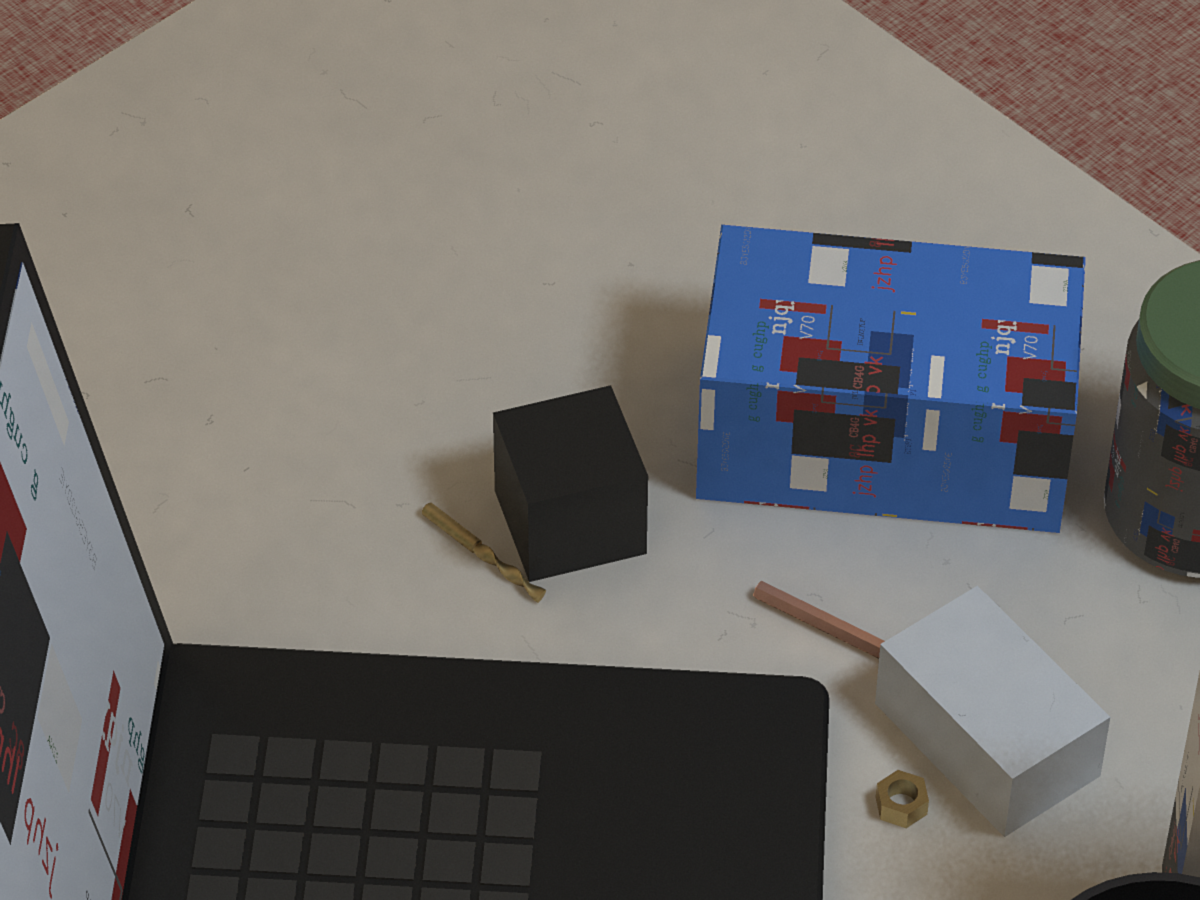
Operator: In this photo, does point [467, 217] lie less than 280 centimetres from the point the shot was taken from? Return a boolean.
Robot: true
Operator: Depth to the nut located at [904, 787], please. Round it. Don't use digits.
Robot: one hundred thirty-six centimetres
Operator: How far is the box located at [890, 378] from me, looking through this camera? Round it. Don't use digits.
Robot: one hundred forty centimetres
